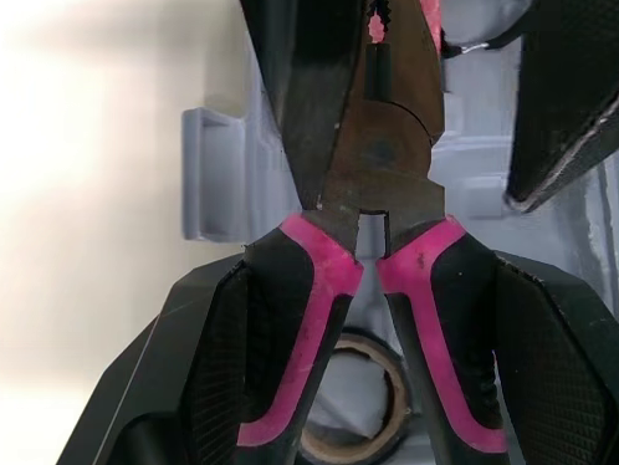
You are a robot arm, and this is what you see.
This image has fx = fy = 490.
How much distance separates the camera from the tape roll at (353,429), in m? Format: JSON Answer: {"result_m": 0.157}
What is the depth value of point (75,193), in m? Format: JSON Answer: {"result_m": 0.176}
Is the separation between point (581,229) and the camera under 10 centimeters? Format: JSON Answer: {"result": false}
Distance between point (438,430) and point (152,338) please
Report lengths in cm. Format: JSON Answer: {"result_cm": 5.4}
